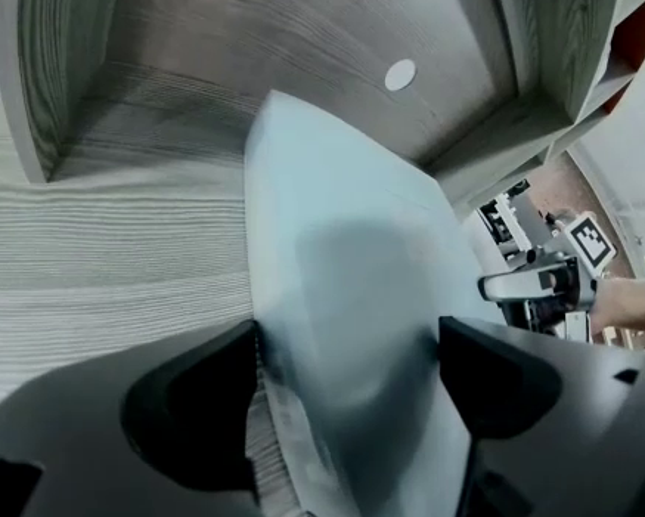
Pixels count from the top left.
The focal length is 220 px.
Query: Estimate depth: the surface at <385, 136>.
Result: 34.2 centimetres
Query: depth of the surface at <412, 306>
Result: 9.8 centimetres
Query: the surface at <173, 312> or the surface at <245, 291> nearer to camera
Result: The surface at <173, 312>
Query: depth of the surface at <369, 321>
Result: 8.2 centimetres
